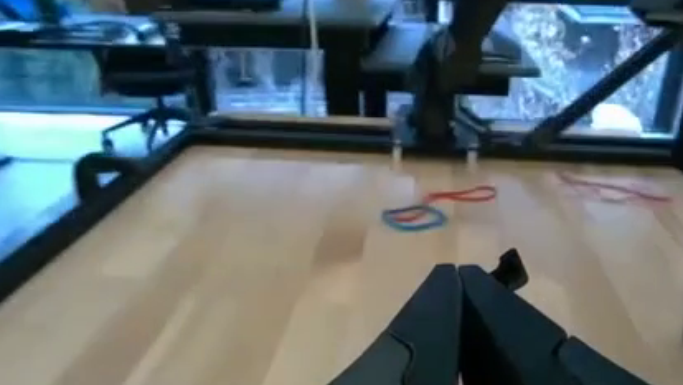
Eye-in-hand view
Q: Find the depth of the spot at 205,278.
A: 49.8 cm
Q: Find the depth of the spot at 202,194.
A: 66.1 cm
Q: Find the depth of the spot at 187,7.
A: 113.5 cm
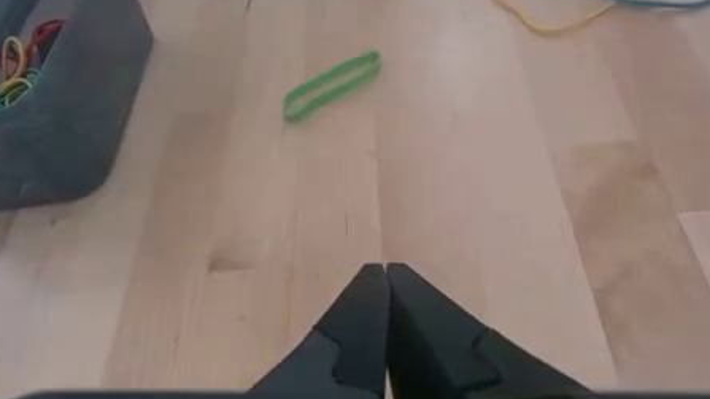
Q: Find the depth of the spot at 690,220.
A: 24.4 cm
Q: Find the depth of the spot at 104,24.
A: 33.5 cm
Q: Find the depth of the spot at 455,100.
A: 31.7 cm
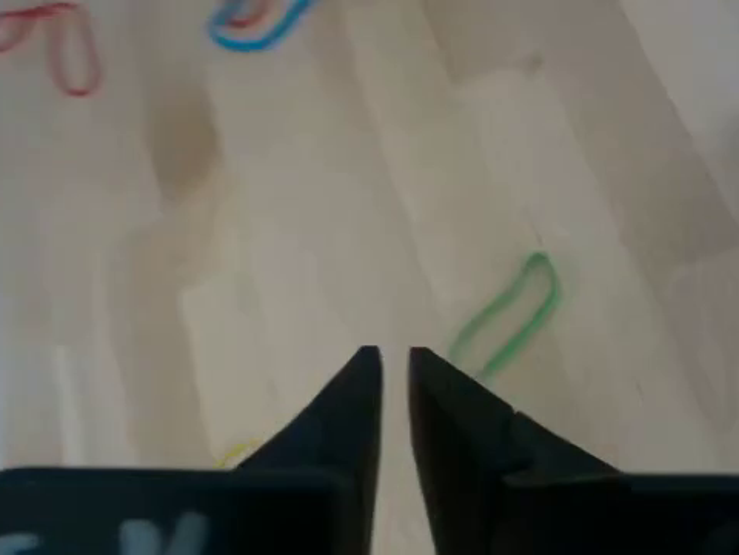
Q: Find the depth of the spot at 719,62.
A: 24.2 cm
Q: Find the depth of the spot at 565,51.
A: 26.1 cm
Q: Find the depth of the spot at 470,59.
A: 27.3 cm
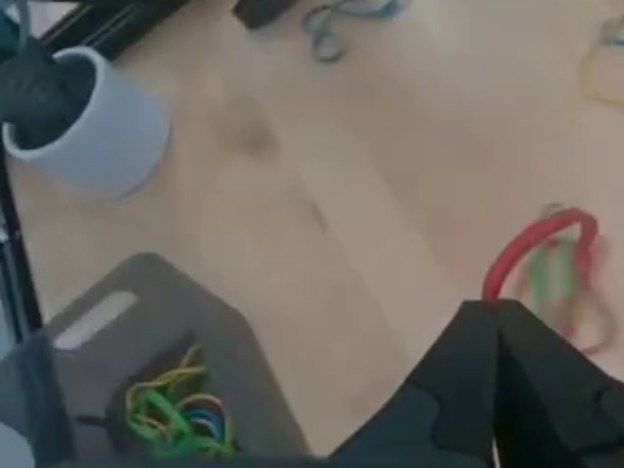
Q: Find the depth of the spot at 242,129.
A: 50.3 cm
Q: Find the depth of the spot at 222,88.
A: 53.2 cm
Q: Find the depth of the spot at 568,367.
A: 7.7 cm
